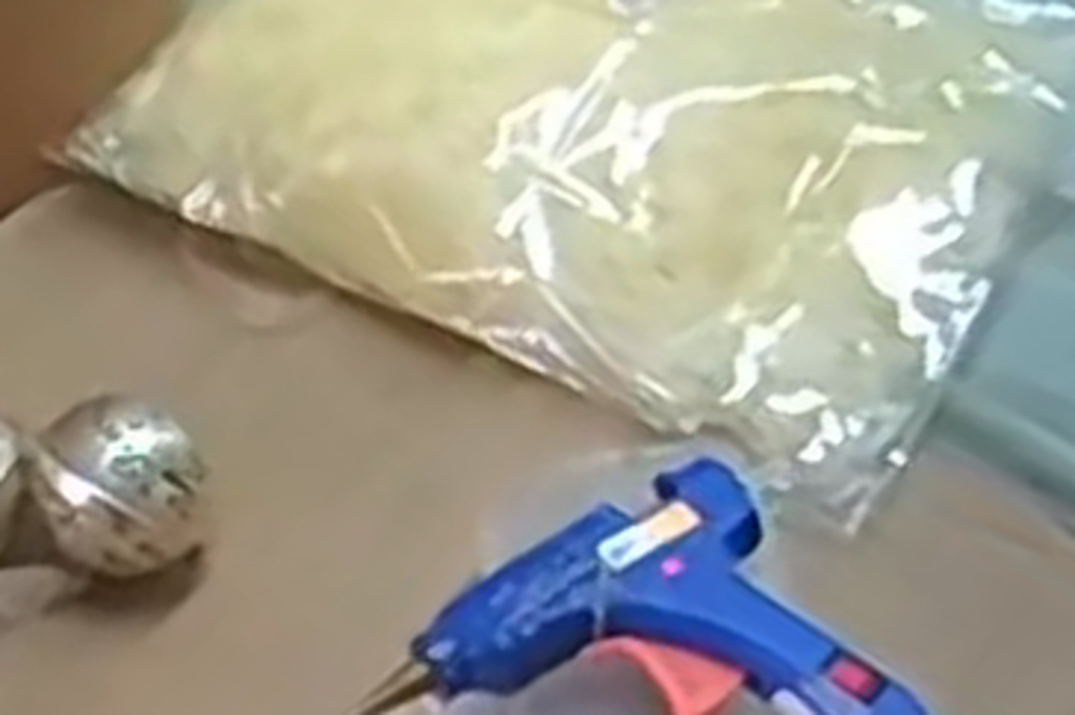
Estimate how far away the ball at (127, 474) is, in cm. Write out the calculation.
Edges: (114, 393), (114, 578)
Actual size ~ 5.5 cm
Size in pixels = 578 - 393 = 185 px
Focal length ~ 2190 px
Distance from the camera = focal length * actual size / size in pixels = 2190 * 5.5 / 185 = 65.1 cm
